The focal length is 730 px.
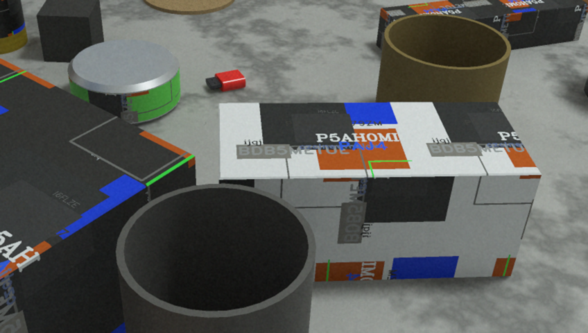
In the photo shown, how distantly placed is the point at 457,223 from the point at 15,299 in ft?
0.774

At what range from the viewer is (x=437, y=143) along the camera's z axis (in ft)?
1.354

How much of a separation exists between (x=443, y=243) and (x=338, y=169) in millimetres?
81

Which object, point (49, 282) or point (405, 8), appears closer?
point (49, 282)

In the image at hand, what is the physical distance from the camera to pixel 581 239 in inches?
18.49

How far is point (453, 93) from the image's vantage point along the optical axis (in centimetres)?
50.1

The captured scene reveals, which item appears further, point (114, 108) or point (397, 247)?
point (114, 108)

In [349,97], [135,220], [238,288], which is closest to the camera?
[135,220]

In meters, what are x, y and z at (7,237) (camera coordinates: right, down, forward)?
(-0.119, 0.029, 0.300)

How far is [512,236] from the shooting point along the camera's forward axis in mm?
419

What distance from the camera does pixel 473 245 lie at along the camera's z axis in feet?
1.378

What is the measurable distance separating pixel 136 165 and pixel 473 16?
1.356 feet

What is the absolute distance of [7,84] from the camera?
401mm

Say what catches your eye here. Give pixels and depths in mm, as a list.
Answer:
- box (389, 182): 388 mm
- block (68, 28): 612 mm
- plug (227, 80): 597 mm
- can (127, 79): 541 mm

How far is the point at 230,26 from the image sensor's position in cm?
70.7

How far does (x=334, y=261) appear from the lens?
41.8 cm

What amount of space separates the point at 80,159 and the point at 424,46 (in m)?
0.321

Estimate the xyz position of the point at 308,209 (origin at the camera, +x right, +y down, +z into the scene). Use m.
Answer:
(0.008, 0.023, 0.394)
